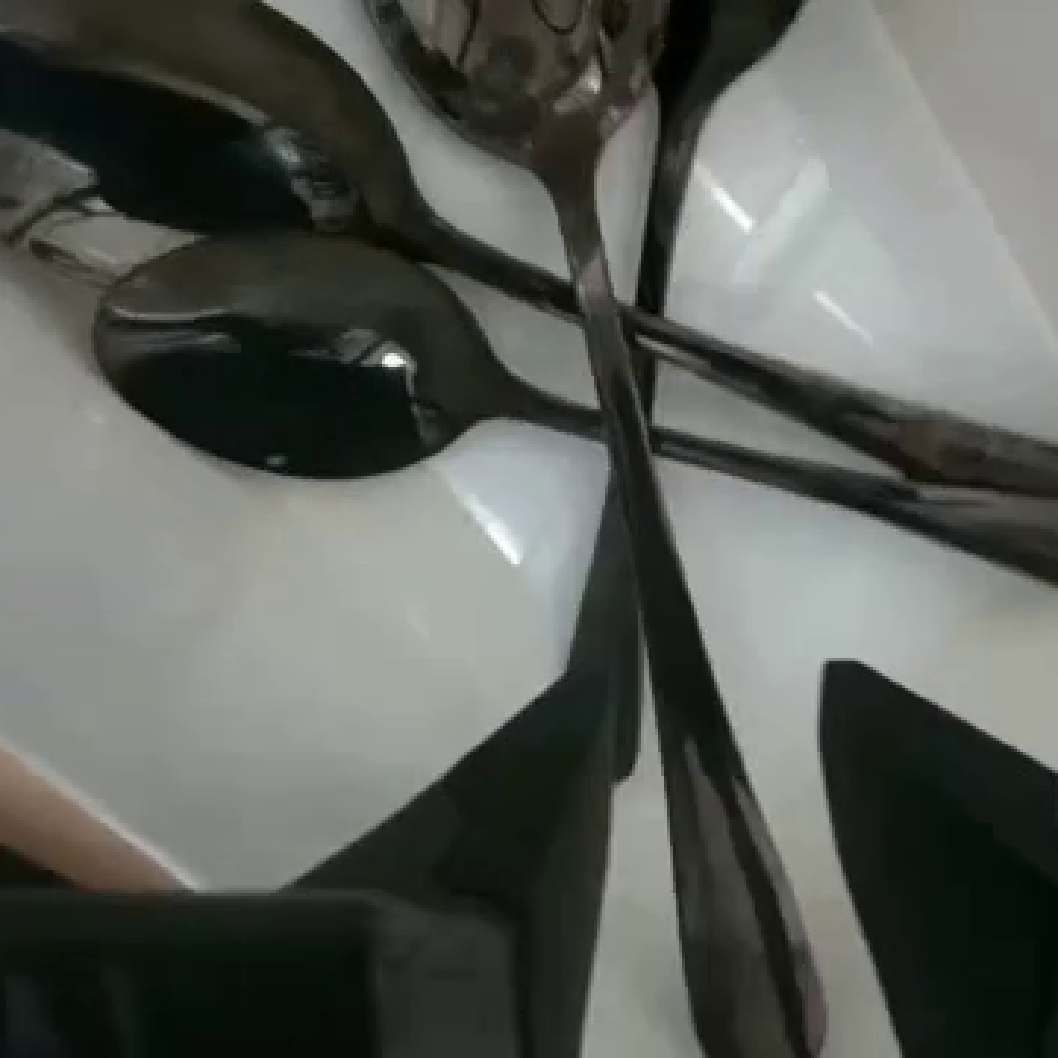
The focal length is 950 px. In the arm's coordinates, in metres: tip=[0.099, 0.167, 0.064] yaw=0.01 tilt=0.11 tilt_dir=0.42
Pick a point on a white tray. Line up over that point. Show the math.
White tray: pixel (242, 642)
Spot straight below the gripper: (664, 572)
Error right in the picture ~ -0.067 m
Error up in the picture ~ -0.011 m
Picture right, in the arm's axes = (cos(yaw), sin(yaw)) = (cos(0.01), sin(0.01)) = (1.000, 0.010)
Picture up, in the arm's axes = (-sin(yaw), cos(yaw)) = (-0.010, 1.000)
Move = error right * picture right + error up * picture up = -0.067 * (1.000, 0.010) + (-0.011) * (-0.010, 1.000) = (-0.067, -0.012) m
Target = tip + move = (0.099, 0.167) + (-0.067, -0.012) = (0.032, 0.155) m
Distance to move = sqrt((-0.067)**2 + (-0.012)**2) = 0.068 m
Lined up to begin with (within 0.02 m)? 0.068 >= 0.02, so no
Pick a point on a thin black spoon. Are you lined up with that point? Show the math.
Thin black spoon: pixel (295, 348)
Spot straight below the gripper: (664, 572)
Error right in the picture ~ -0.057 m
Error up in the picture ~ 0.034 m
Picture right, in the arm's axes = (cos(yaw), sin(yaw)) = (cos(0.01), sin(0.01)) = (1.000, 0.010)
Picture up, in the arm's axes = (-sin(yaw), cos(yaw)) = (-0.010, 1.000)
Move = error right * picture right + error up * picture up = -0.057 * (1.000, 0.010) + 0.034 * (-0.010, 1.000) = (-0.057, 0.033) m
Target = tip + move = (0.099, 0.167) + (-0.057, 0.033) = (0.042, 0.200) m
Distance to move = sqrt((-0.057)**2 + 0.033**2) = 0.066 m
Lined up (within 0.02 m)? 0.066 >= 0.02, so no
